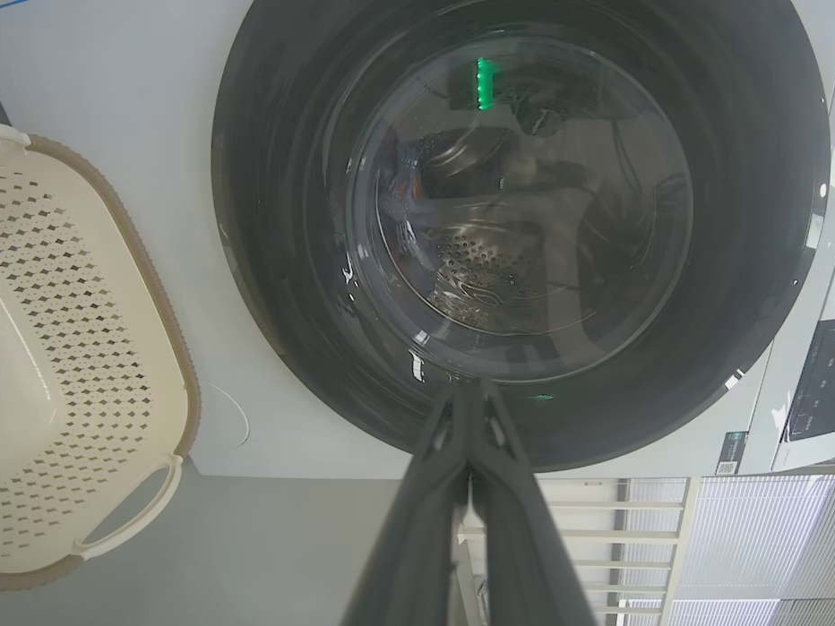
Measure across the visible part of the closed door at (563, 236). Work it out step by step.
True span ≈ 45.3 cm
Opposite edges: (221, 236), (804, 236)
Span in pixels = 804 - 221 = 583 px
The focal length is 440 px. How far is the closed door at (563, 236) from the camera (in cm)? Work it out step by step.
Distance from the camera = focal length * true span / span in pixels = 440 * 45.3 / 583 = 34.2 cm
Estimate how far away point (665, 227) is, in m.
0.37
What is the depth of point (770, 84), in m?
0.28
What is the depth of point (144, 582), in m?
0.50
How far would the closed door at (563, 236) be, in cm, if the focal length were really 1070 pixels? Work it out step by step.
Distance from the camera = focal length * true span / span in pixels = 1070 * 45.3 / 583 = 83.1 cm
